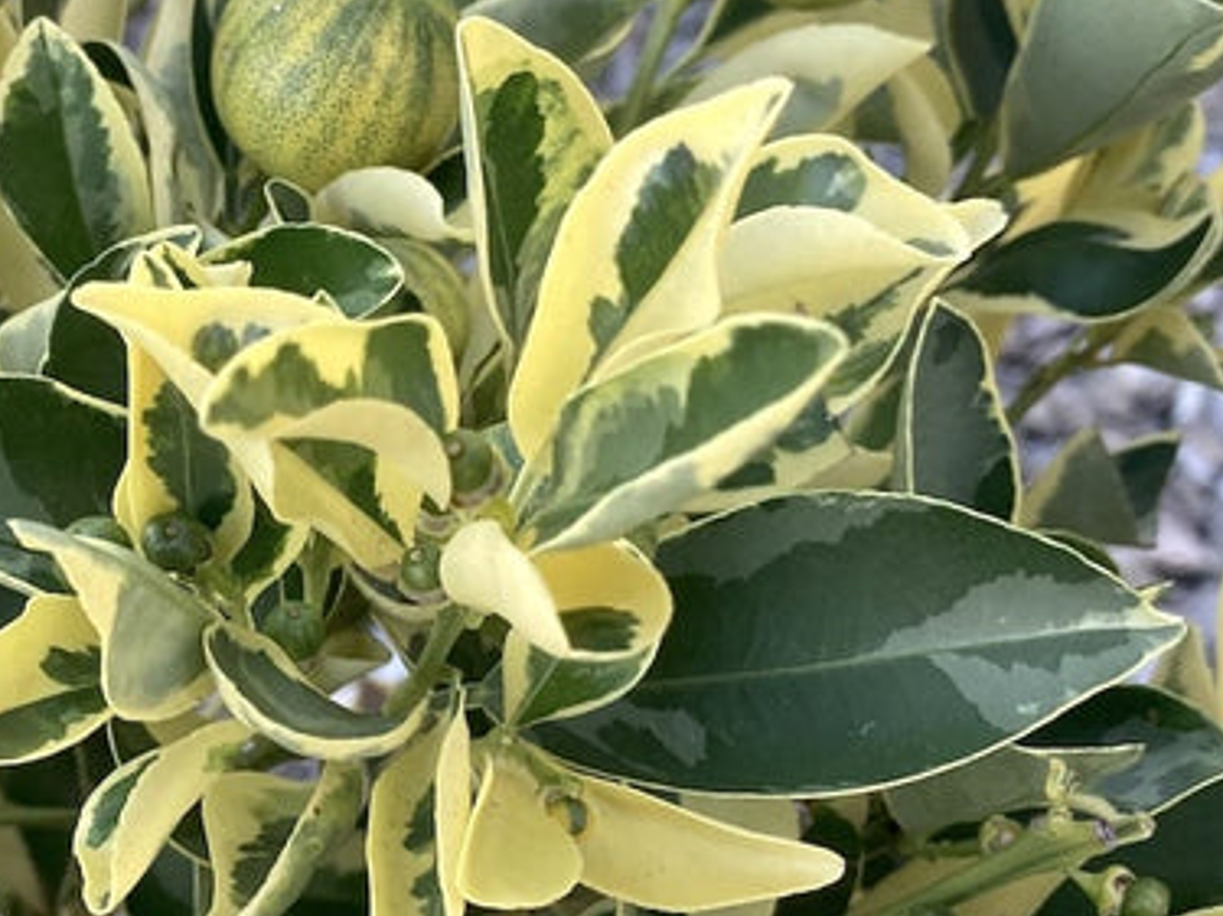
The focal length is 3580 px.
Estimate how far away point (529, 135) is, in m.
0.380
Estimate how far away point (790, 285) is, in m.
0.361
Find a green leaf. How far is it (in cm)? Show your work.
Pixel: (859, 650)
Edges: (565, 728), (1165, 617)
Apparent size = sqrt((1165 - 565)^2 + (728 - 617)^2) = 610 px
Real size ≈ 6.5 cm
Depth = focal length * real size / apparent size = 3580 * 6.5 / 610 = 38.1 cm
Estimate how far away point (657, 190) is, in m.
0.350
